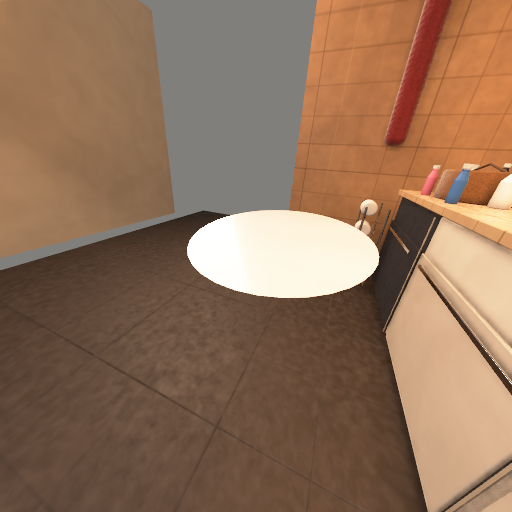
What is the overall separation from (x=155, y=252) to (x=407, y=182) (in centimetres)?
268.4

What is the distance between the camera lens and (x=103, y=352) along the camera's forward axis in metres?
1.074

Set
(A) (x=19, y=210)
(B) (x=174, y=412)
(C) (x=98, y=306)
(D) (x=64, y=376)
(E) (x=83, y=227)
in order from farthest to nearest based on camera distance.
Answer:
(E) (x=83, y=227), (A) (x=19, y=210), (C) (x=98, y=306), (D) (x=64, y=376), (B) (x=174, y=412)

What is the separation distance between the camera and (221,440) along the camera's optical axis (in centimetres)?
76.8

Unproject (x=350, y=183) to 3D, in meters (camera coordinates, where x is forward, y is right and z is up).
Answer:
(2.064, 0.990, 0.759)

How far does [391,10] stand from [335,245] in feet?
7.924

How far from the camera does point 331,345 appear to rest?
1.211m

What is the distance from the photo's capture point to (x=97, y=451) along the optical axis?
2.356 ft

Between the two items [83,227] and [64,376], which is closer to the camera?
[64,376]

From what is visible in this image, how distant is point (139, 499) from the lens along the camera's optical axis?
2.048 feet

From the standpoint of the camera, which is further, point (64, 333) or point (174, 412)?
point (64, 333)

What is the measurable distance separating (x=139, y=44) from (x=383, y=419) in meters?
4.468

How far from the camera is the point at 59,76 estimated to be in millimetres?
2001

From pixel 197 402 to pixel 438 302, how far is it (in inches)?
43.19

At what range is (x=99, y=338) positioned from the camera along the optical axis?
115.3cm

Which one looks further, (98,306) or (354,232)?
(98,306)

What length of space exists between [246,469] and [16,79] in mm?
3315

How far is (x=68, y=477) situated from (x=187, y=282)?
118.3 cm

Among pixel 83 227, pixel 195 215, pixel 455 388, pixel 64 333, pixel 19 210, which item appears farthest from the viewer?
pixel 195 215

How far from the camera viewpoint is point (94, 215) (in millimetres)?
2565

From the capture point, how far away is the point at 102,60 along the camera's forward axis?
229.3 cm

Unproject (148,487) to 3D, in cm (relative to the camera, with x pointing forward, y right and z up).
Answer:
(64.8, -35.3, -76.1)

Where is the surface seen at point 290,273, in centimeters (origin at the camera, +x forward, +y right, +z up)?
(23.7, 4.1, -2.1)
